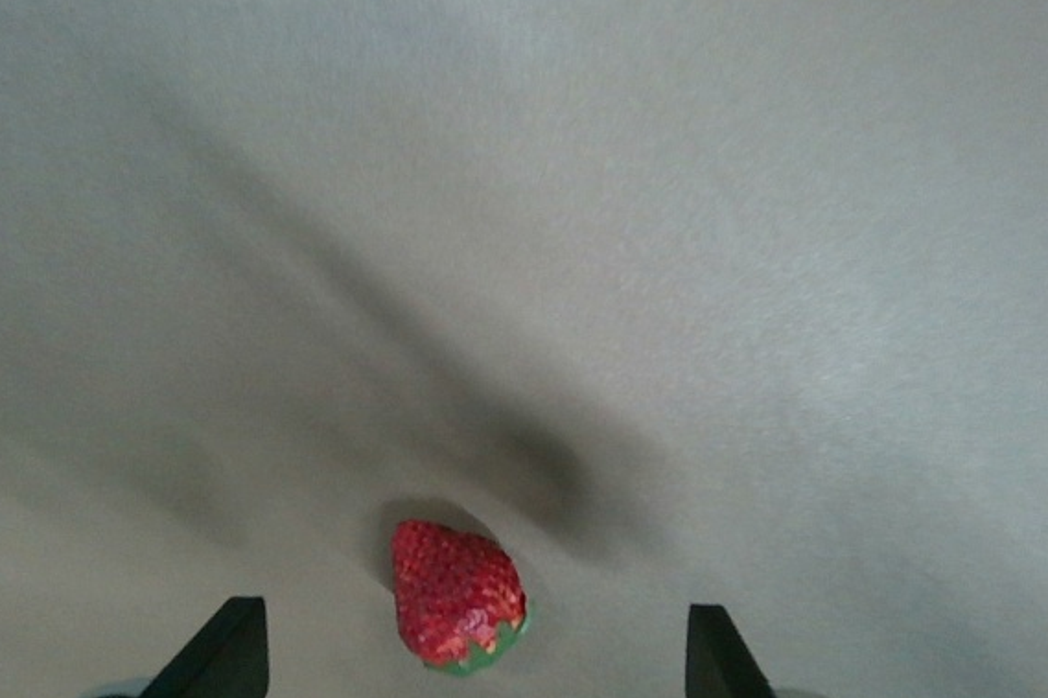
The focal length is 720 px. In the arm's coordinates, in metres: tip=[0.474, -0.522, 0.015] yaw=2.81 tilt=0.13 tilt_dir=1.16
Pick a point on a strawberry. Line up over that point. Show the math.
Strawberry: pixel (459, 593)
Spot straight below the gripper: (479, 639)
Error right in the picture ~ -0.004 m
Error up in the picture ~ 0.010 m
Picture right, in the arm's axes = (cos(yaw), sin(yaw)) = (cos(2.81), sin(2.81)) = (-0.946, 0.326)
Picture up, in the arm's axes = (-sin(yaw), cos(yaw)) = (-0.326, -0.946)
Move = error right * picture right + error up * picture up = -0.004 * (-0.946, 0.326) + 0.010 * (-0.326, -0.946) = (0.001, -0.011) m
Target = tip + move = (0.474, -0.522) + (0.001, -0.011) = (0.475, -0.533) m
Distance to move = sqrt(0.001**2 + (-0.011)**2) = 0.011 m
Lined up before moving (within 0.02 m)? 0.011 < 0.02, so yes
